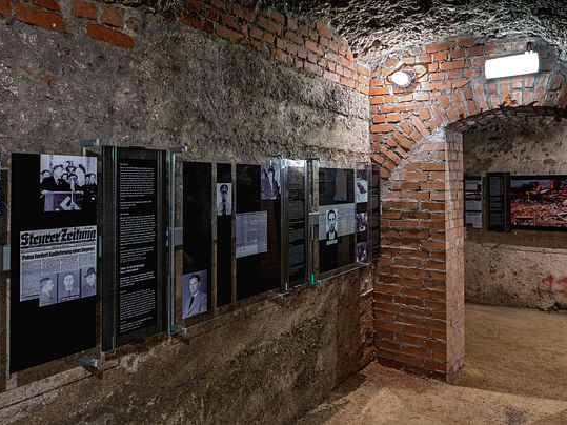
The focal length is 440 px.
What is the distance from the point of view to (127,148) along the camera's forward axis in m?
1.94

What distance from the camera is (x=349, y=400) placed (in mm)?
3548

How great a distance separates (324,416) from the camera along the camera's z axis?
10.8 ft

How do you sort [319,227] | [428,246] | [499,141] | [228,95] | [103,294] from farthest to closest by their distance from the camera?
[499,141]
[428,246]
[319,227]
[228,95]
[103,294]

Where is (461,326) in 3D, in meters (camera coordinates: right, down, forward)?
(1.72, 1.10, 4.23)

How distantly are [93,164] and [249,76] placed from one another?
127cm

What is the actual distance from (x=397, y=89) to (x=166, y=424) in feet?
10.8

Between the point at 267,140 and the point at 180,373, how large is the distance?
1.52m

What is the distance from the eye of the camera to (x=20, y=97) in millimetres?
1671

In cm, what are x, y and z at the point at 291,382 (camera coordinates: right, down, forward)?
(6, 123, 317)

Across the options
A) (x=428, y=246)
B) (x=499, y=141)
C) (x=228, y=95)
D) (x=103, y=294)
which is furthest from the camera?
(x=499, y=141)

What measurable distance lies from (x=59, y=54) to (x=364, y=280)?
3.13 metres

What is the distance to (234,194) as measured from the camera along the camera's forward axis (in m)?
2.49

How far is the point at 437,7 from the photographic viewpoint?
3.14 meters

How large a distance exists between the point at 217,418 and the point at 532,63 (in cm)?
344

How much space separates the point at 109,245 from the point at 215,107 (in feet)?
3.36

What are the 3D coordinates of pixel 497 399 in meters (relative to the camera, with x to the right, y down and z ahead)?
(1.76, 1.54, 3.61)

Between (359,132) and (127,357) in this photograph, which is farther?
(359,132)

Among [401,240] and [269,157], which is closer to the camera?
[269,157]

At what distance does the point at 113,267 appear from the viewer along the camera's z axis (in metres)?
1.91

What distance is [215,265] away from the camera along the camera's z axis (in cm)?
242

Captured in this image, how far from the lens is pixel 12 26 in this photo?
1645mm
